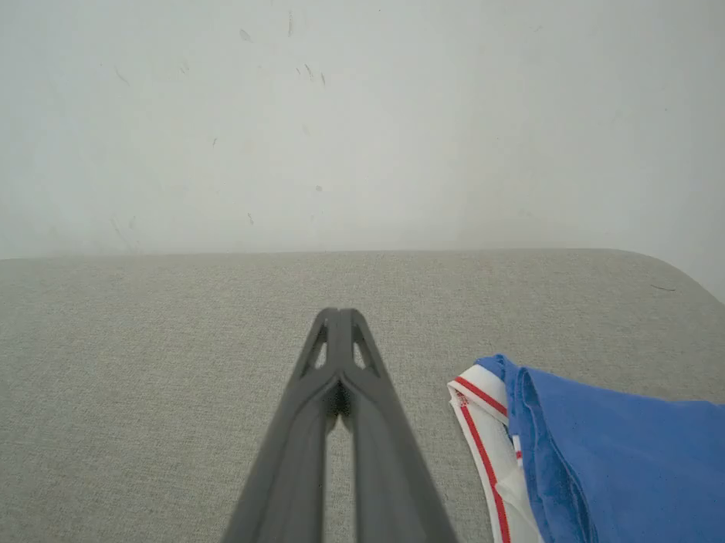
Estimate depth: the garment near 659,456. 0.201 m, roughly.
